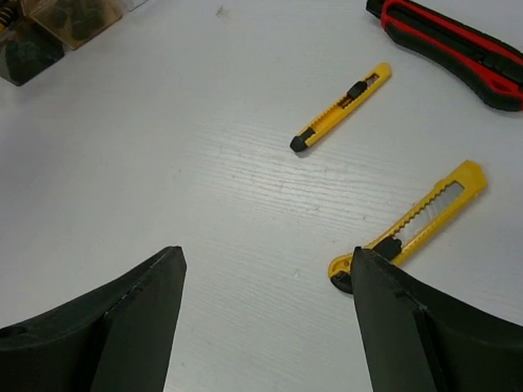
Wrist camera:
Hooking the dark grey bin located at (5, 57) and towing it rightward across the picture would take it which way, away from the centre or toward the centre? Return JSON.
=> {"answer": "toward the centre"}
If tape were laid horizontally from the left edge of the picture, which would it reach using less tape, the smaller yellow knife located at (344, 108) or the red-black utility knife located at (459, 47)? Return JSON.
=> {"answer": "the smaller yellow knife"}
Is the x-value of the smaller yellow knife located at (344, 108) larger than that of the yellow utility knife located at (428, 215) in the image? Return JSON.
=> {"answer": "no"}
If you index the photo as a matrix with rows counted from the top, does the smaller yellow knife located at (344, 108) sit in an earlier row than the red-black utility knife located at (459, 47)? Return JSON.
=> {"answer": "no"}
Where should a robot be, left or right of the dark grey bin located at (5, 57), to pull it away from the side edge of the picture it's nearest? Return JSON.
=> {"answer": "right"}
